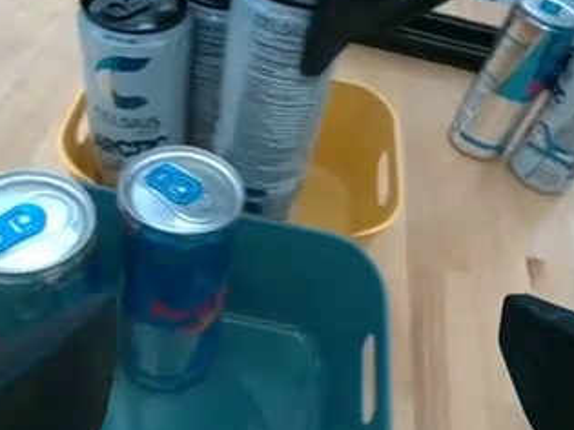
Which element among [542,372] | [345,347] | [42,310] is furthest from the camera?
[345,347]

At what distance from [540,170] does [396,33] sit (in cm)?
22.1

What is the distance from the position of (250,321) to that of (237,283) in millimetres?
31

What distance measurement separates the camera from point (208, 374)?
0.334 meters

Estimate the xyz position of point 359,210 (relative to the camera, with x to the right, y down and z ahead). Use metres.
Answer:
(0.052, -0.003, 0.425)

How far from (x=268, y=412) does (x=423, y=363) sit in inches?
4.25

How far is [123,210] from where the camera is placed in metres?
0.237

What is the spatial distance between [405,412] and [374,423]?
0.295 ft

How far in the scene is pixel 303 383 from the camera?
34.3cm

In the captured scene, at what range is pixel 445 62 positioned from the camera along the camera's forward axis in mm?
629

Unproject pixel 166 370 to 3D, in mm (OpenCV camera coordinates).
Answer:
(-62, 80, 302)

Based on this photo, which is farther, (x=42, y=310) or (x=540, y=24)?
(x=540, y=24)

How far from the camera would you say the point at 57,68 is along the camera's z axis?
1.642 ft

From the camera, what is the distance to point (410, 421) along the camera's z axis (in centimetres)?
34.5

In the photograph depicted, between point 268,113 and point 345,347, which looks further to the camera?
point 345,347

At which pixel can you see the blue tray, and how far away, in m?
[316, 414], 0.331 m

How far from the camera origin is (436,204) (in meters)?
0.479

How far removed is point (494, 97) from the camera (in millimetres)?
489
